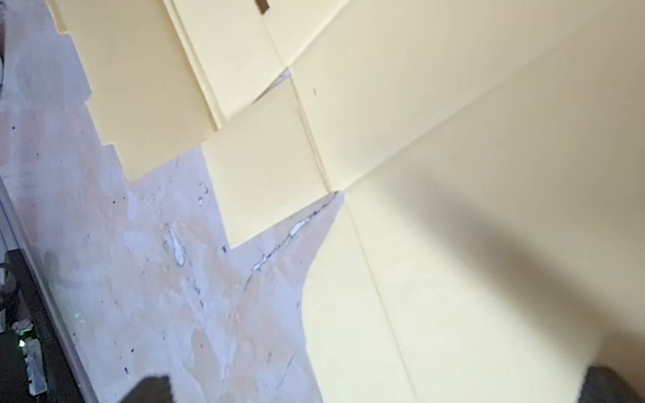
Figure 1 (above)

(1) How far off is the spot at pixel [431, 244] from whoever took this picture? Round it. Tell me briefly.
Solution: The depth of the spot at pixel [431, 244] is 12 cm.
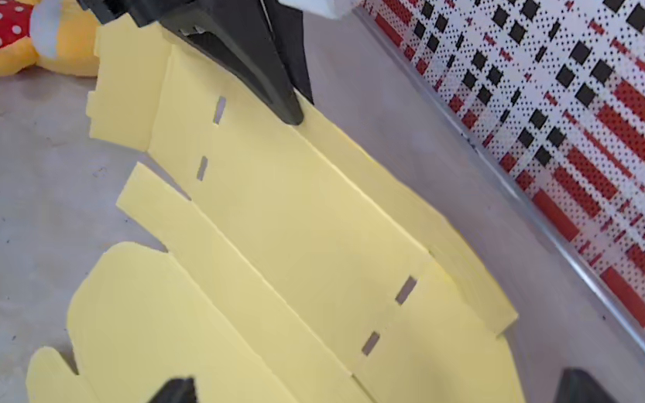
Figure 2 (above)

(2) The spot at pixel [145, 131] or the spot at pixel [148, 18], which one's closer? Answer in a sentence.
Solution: Of the spot at pixel [148, 18] and the spot at pixel [145, 131], the lower depth value goes to the spot at pixel [148, 18].
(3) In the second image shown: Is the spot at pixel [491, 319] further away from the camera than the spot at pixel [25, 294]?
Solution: no
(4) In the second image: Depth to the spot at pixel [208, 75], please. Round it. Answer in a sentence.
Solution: The photo places the spot at pixel [208, 75] at a depth of 30 cm.
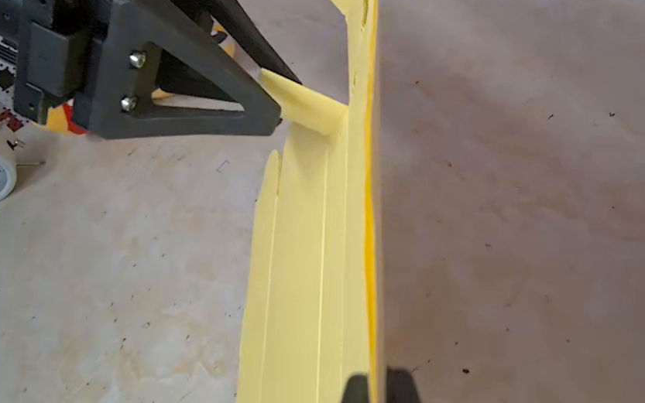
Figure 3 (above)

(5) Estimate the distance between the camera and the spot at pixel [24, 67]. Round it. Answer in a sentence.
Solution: The camera depth at the spot at pixel [24, 67] is 22 cm.
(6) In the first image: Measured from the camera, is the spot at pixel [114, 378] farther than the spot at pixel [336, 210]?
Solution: yes
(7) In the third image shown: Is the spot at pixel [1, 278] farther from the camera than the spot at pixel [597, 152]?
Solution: yes
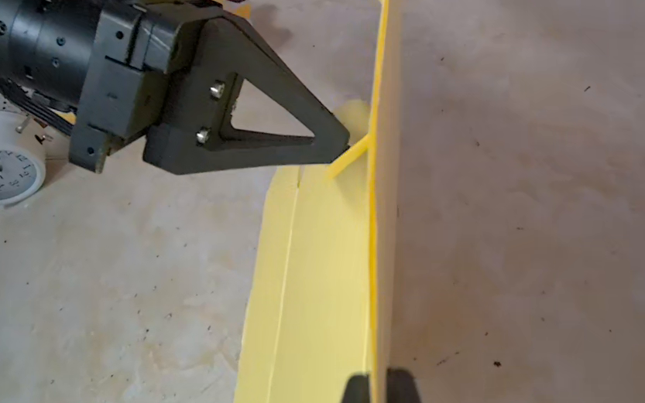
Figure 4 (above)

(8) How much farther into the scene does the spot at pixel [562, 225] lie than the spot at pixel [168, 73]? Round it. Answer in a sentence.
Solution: The spot at pixel [562, 225] is more remote from the camera than the spot at pixel [168, 73] by 14 cm.
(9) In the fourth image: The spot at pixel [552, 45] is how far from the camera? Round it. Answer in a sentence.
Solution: The estimated depth of the spot at pixel [552, 45] from the camera is 42 cm.
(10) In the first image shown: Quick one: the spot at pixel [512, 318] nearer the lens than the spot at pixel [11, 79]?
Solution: yes
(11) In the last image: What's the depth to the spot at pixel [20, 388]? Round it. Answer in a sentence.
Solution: From the lens, the spot at pixel [20, 388] is about 45 cm away.
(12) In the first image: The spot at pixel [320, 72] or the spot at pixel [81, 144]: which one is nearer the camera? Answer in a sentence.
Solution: Of the spot at pixel [320, 72] and the spot at pixel [81, 144], nearest the camera position is the spot at pixel [320, 72].
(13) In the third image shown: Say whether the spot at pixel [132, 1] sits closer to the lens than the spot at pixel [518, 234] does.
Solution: yes
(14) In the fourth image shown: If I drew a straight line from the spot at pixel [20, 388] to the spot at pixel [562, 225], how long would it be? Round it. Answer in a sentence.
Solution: A string stretched from the spot at pixel [20, 388] to the spot at pixel [562, 225] would measure 42 cm.
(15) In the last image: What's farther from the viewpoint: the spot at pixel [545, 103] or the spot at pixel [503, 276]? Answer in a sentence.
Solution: Seen from the camera, of the spot at pixel [545, 103] and the spot at pixel [503, 276] the further one is the spot at pixel [545, 103].
